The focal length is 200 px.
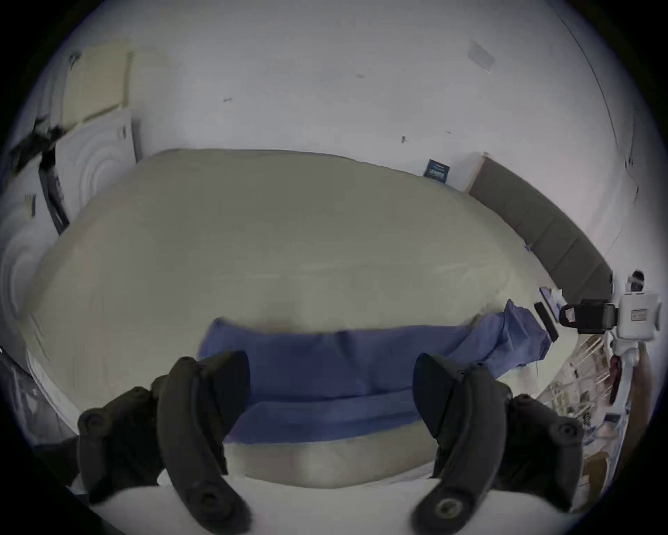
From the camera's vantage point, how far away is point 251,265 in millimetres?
316

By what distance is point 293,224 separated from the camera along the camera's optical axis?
416mm

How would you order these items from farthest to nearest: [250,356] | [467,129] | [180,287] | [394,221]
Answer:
[467,129], [394,221], [180,287], [250,356]

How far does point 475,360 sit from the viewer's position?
248mm

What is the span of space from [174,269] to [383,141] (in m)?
1.10

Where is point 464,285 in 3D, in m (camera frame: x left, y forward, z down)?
(-0.302, 0.395, 0.041)

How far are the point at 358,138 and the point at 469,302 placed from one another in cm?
94.6

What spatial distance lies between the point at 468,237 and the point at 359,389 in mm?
625

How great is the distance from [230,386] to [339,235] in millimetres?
373

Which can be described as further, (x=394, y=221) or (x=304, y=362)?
(x=394, y=221)

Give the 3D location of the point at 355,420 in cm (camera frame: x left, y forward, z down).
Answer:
(-2.5, 18.6, 17.7)

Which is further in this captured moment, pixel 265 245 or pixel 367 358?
pixel 265 245

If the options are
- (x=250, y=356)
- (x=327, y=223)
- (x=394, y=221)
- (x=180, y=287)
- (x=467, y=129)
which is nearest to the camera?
(x=250, y=356)

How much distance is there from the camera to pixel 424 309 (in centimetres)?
32.7

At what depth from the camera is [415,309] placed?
323 millimetres

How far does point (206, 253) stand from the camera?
1.028 ft

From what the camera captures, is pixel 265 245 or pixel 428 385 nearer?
pixel 428 385

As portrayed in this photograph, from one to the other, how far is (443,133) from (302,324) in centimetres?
128.1

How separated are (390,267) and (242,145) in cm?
98.8

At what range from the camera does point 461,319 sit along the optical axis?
32.6 cm

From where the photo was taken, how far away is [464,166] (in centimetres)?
102.2

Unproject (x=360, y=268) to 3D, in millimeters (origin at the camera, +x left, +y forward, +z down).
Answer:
(-48, 364, 1)

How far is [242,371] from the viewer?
0.294ft
